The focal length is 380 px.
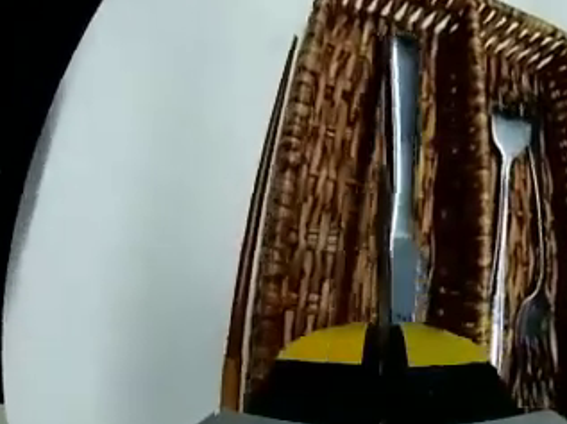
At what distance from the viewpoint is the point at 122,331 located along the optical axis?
0.159 m

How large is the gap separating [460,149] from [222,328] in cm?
14.0

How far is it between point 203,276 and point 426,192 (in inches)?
4.66

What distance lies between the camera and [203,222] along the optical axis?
0.577 feet

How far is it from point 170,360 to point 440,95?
197 millimetres

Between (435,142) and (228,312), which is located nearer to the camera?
(228,312)

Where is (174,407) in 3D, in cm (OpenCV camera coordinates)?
(-5.5, 8.9, 15.3)

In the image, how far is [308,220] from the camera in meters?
0.177

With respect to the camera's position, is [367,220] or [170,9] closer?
[367,220]

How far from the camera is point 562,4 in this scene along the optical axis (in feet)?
0.842

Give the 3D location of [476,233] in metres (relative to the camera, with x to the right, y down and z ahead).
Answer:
(0.080, 0.011, 0.144)

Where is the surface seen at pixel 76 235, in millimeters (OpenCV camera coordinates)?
(-104, 14, 167)

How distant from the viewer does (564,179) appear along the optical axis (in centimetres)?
17.8

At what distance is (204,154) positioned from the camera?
0.184 m

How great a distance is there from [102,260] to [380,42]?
196 mm

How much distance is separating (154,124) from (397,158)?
12.7 centimetres

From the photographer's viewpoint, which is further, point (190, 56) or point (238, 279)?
point (190, 56)

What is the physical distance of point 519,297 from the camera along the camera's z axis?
0.174m

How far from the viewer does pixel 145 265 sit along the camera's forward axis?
168 mm

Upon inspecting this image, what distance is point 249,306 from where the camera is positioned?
168mm
